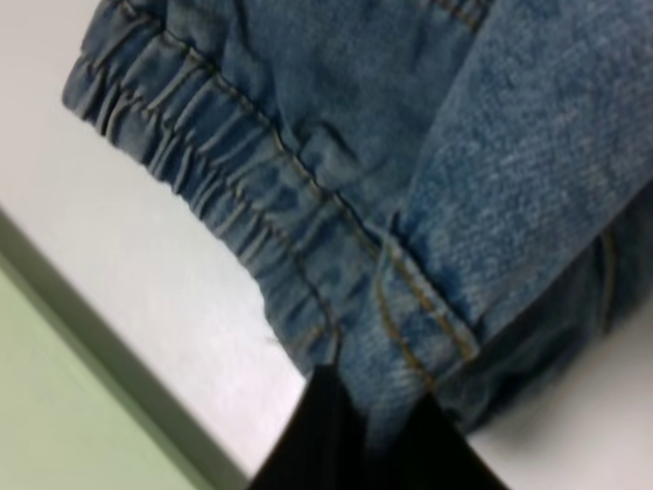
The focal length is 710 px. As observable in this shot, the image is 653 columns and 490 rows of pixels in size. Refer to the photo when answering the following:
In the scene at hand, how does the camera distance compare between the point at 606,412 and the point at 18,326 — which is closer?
the point at 606,412

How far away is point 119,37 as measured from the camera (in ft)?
0.706

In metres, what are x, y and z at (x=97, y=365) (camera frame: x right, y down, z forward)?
(-0.079, 0.042, 0.247)

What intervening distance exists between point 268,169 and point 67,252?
94 mm

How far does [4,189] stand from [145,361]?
0.277 feet

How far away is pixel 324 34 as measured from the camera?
0.196 metres

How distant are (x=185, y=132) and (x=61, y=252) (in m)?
0.079

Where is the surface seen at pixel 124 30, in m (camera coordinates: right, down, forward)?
(-0.061, -0.064, 0.215)

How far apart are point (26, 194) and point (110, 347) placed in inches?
2.58

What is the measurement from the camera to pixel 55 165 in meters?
0.257

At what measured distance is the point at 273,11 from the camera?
0.659ft

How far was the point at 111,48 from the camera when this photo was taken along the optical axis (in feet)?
0.708

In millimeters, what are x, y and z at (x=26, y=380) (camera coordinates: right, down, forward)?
(-107, 49, 256)

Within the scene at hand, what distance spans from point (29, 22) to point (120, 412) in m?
0.143

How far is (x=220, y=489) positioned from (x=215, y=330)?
0.169ft

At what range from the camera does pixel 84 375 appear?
9.80 inches

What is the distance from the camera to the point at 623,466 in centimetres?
20.1

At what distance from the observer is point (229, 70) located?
8.25 inches

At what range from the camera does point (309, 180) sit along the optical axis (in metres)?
0.204

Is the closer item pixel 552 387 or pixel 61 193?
pixel 552 387

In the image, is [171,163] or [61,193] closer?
[171,163]
